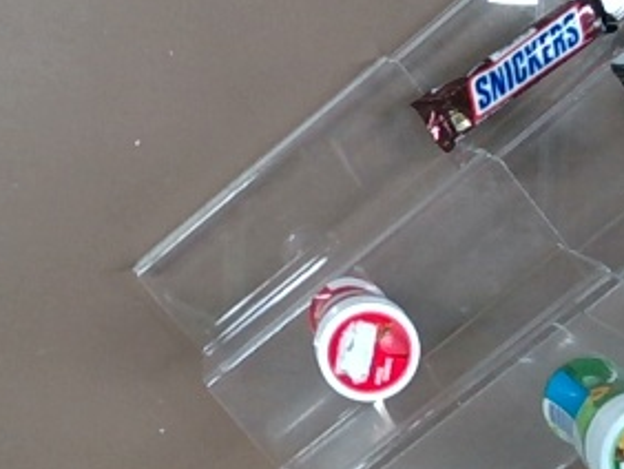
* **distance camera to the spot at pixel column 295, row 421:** 60 centimetres
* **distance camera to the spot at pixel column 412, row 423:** 54 centimetres
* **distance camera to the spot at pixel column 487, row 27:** 59 centimetres
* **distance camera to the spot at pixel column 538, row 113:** 59 centimetres
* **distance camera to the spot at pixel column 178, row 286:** 60 centimetres
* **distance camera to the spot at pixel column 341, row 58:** 59 centimetres
